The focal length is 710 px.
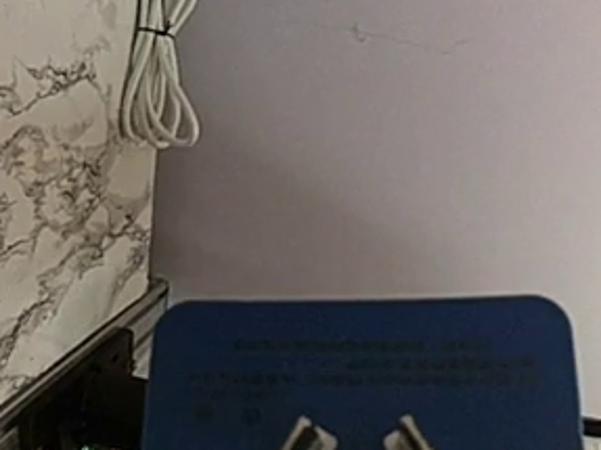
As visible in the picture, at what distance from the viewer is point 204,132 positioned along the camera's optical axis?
2.336 ft

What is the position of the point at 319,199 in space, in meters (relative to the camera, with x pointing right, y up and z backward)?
(0.019, 0.025, -0.709)

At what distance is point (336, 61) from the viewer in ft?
2.233

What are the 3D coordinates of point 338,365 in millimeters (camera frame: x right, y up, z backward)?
(5, -19, -93)

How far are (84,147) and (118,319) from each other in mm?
182

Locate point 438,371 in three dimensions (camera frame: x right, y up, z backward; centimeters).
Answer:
(1.8, -2.0, -9.2)

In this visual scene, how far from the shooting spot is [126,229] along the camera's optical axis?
624mm

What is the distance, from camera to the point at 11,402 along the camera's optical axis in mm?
442

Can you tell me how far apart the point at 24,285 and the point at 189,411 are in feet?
1.274

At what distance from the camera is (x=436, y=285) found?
709 millimetres

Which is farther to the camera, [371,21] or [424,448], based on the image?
[371,21]

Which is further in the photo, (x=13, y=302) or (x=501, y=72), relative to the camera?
(x=501, y=72)

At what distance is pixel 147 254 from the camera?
27.01 inches

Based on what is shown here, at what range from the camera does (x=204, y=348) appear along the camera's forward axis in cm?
9.6

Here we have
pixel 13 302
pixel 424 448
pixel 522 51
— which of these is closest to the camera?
pixel 424 448

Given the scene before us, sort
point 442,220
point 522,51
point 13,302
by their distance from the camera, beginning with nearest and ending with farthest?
point 13,302 → point 522,51 → point 442,220

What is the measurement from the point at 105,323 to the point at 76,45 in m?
0.246

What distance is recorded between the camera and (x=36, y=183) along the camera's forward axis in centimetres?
44.5

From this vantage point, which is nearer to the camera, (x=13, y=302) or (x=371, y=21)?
(x=13, y=302)

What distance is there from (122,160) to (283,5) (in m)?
0.230

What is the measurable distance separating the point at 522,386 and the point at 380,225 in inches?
24.31

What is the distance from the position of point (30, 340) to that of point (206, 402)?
0.409 m

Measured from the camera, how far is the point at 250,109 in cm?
70.1
